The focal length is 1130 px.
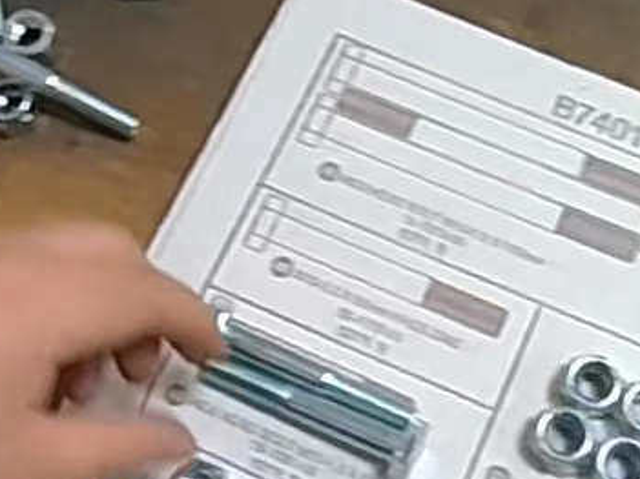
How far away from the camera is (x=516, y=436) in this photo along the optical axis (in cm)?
34.3

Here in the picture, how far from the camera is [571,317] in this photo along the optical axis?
0.357m

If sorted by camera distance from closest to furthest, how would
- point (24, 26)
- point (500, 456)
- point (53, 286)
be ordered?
point (53, 286) → point (500, 456) → point (24, 26)

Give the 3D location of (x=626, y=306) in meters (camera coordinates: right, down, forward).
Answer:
(0.098, 0.022, 0.356)

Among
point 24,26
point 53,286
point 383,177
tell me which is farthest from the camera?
point 24,26

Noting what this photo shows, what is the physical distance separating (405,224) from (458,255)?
0.021 m

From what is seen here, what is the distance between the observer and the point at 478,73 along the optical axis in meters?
0.391

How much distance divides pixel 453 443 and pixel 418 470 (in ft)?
0.045

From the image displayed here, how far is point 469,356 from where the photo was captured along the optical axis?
0.354m

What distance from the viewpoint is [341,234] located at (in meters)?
0.372

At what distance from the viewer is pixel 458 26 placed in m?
0.398

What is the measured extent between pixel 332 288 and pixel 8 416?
0.398ft

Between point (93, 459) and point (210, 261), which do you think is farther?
point (210, 261)

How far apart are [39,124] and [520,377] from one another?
0.651ft

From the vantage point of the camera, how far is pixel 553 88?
15.21 inches

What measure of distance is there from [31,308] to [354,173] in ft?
0.453

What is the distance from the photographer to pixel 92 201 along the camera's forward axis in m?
0.404

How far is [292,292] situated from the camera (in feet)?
1.196

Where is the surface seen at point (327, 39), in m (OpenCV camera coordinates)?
(0.003, -0.070, 0.395)

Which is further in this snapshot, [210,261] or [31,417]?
[210,261]

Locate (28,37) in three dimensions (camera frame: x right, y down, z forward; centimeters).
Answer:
(-10.7, -7.5, 42.6)

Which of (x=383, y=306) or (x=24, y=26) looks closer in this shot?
(x=383, y=306)
